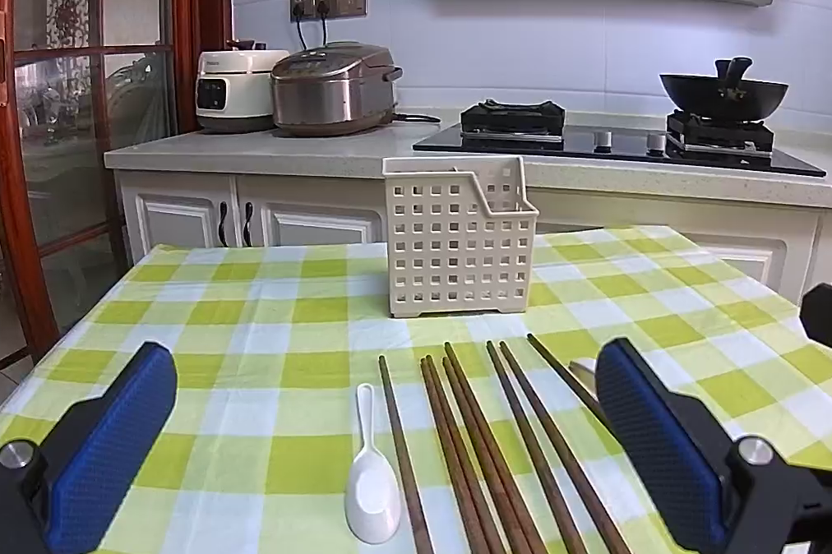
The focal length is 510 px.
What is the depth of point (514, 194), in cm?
53.7
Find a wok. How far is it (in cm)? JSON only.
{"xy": [728, 99], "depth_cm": 80.0}
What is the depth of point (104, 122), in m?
1.281
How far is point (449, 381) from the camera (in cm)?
38.7
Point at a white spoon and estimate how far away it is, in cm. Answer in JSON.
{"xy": [372, 499], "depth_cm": 25.1}
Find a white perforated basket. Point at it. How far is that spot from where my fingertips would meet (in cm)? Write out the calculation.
Where the fingertips would meet: pixel (385, 336), depth ≈ 13.1 cm
White perforated basket: pixel (459, 217), depth ≈ 46.8 cm
Ahead = object depth − fingertip depth = 46.8 − 13.1 = 33.7 cm
Right of the fingertips ≈ 6.8 cm
Down from the fingertips ≈ -2.3 cm
Distance = √(ahead² + right² + down²) = √(33.7² + 6.8² + (-2.3)²) = 34.5 cm
